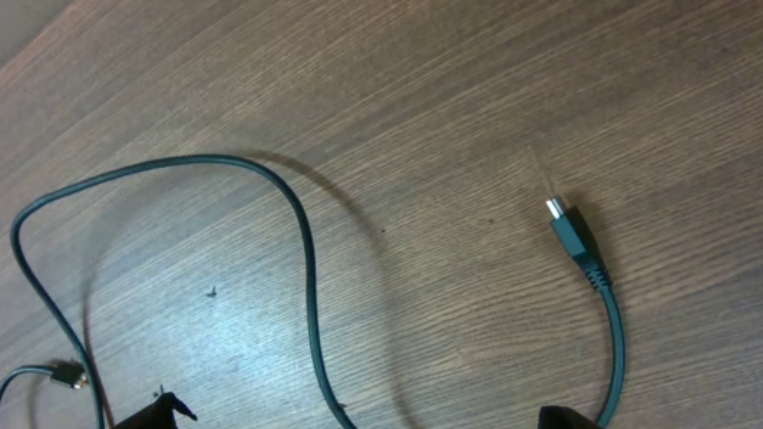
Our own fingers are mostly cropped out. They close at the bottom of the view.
Q1. If the gripper moves 30 centimetres in the direction it points, is it still short of the black USB plug at (572,231), or not?
A1. No.

Q2. To center the gripper on the small plug at (69,375), go left or right? Tell me briefly.
A2. left

Q3. Is the gripper's aim off the black USB plug at (572,231) by no more than 5 centimetres?
A3. No.

Q4. In the direction the gripper is pointing, how far off is the small plug at (69,375) in cm? Tell me briefly.
A4. Estimated 22.3 centimetres.

